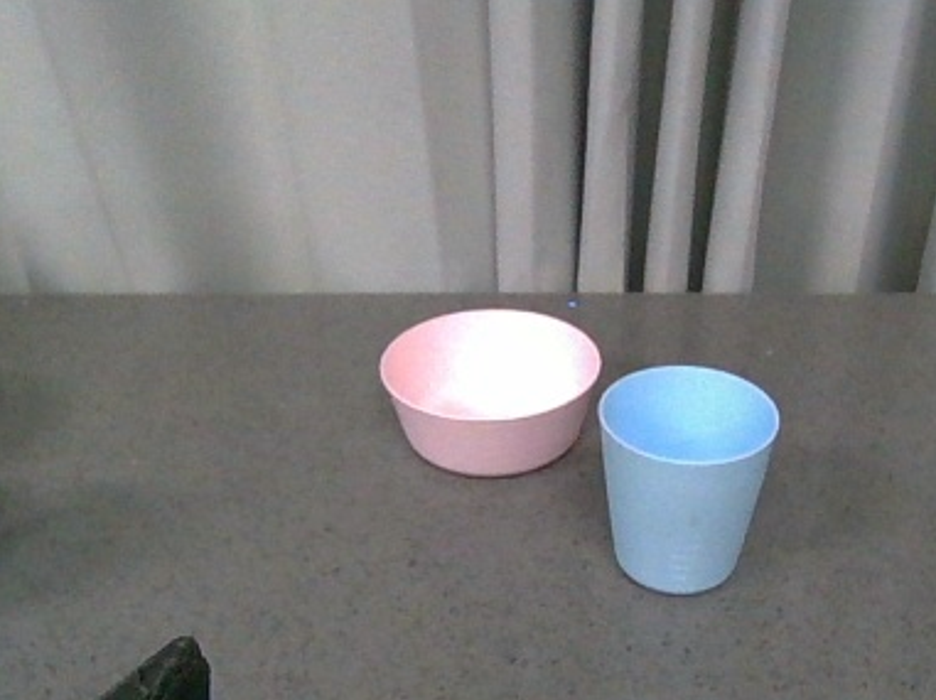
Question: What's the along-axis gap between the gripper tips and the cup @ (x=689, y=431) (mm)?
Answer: It's 325 mm.

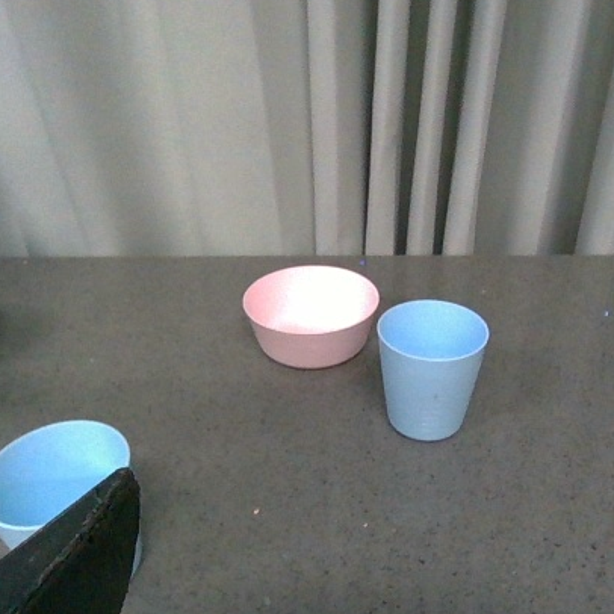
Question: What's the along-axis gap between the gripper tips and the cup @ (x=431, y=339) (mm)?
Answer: It's 326 mm.

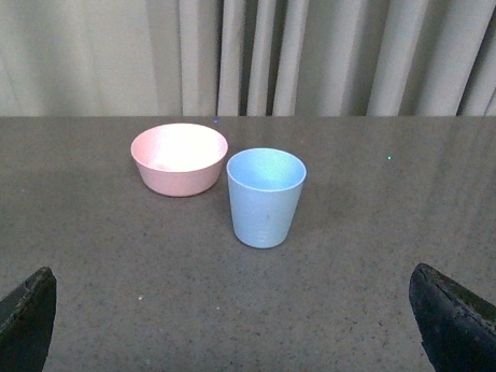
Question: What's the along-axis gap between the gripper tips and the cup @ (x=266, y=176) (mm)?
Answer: It's 324 mm.

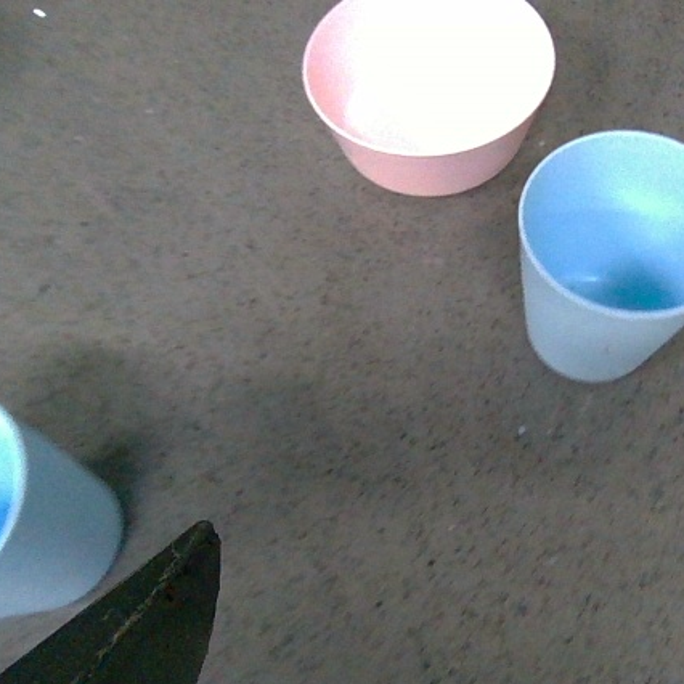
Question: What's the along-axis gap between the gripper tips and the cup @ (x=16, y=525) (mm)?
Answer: It's 71 mm.

